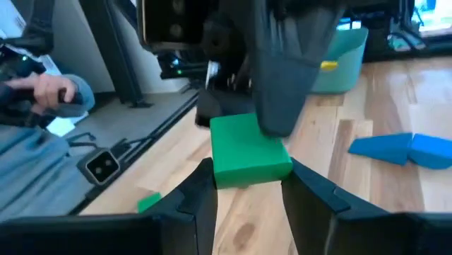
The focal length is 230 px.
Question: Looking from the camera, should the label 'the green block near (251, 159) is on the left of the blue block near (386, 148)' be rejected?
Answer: No

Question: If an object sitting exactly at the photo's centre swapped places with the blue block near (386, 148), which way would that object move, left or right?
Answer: Right

